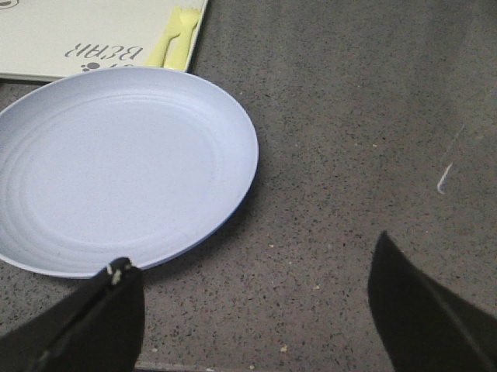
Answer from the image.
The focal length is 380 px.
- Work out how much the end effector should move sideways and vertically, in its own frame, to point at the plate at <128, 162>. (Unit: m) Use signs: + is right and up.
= -0.107, -0.035
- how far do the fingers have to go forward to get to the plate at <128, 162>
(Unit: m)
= 0.219
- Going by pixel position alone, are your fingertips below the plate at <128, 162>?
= yes
